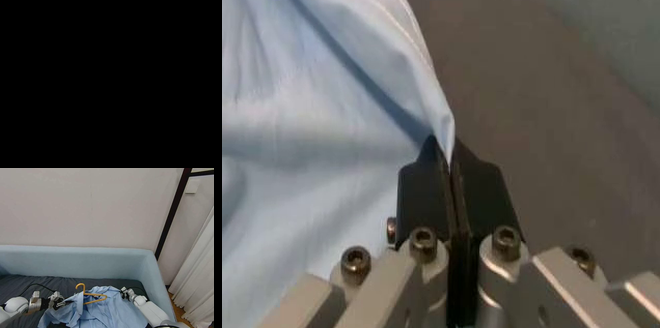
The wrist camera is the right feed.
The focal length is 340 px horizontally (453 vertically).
**Question:** Please estimate how far the point at (300, 154) lies from the point at (289, 124). (in inches) Tell me briefly.
**Answer:** roughly 0.5 inches

**Question:** The point at (565, 8) and the point at (302, 167): which one is nearer to the camera? Tell me briefly.
**Answer:** Going with the point at (302, 167).

**Question:** Camera distance of the point at (266, 162), in inches? Tell me briefly.
**Answer:** About 6.2 inches.

**Question:** Is the point at (306, 143) at less than 14 inches from the camera? Yes or no?
**Answer:** Yes.

